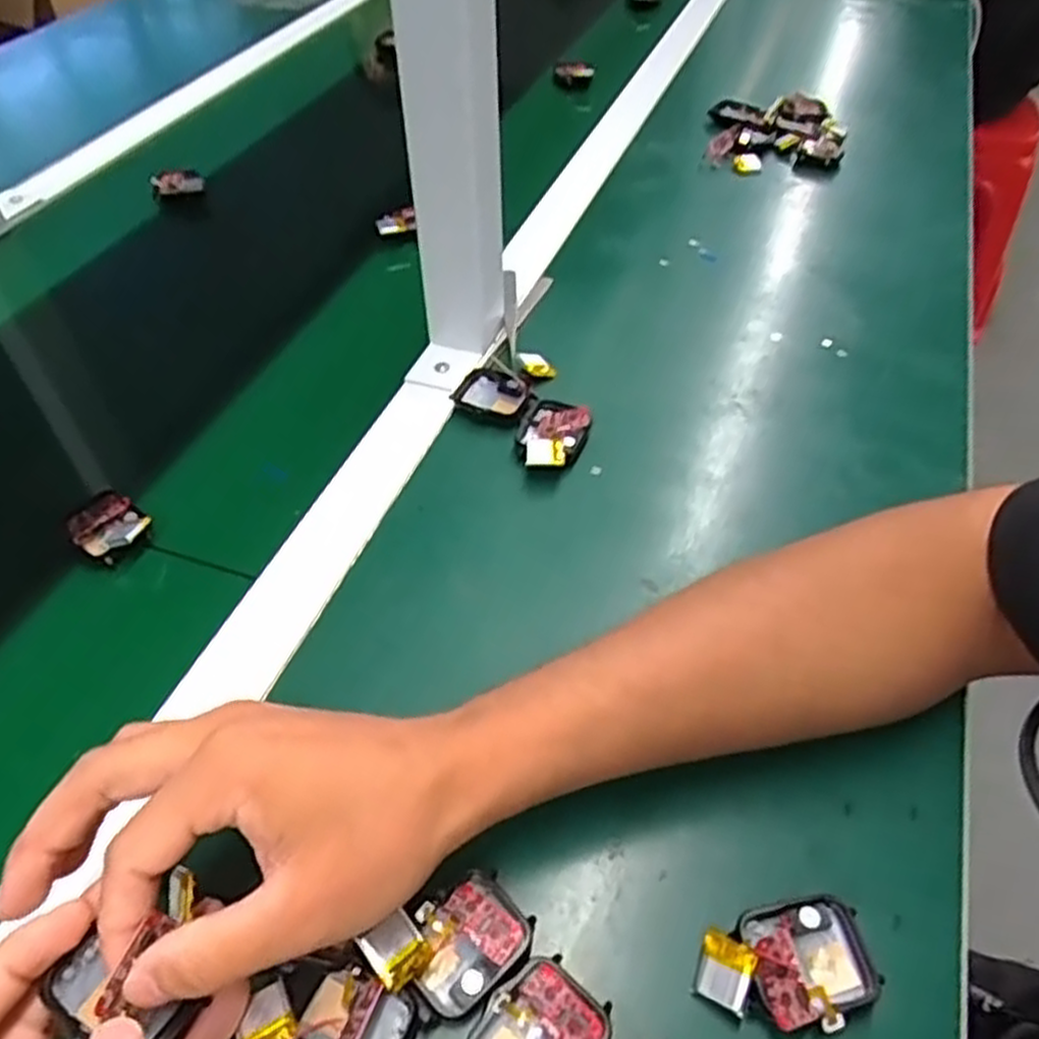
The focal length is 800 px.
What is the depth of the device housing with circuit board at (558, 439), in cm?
47.2
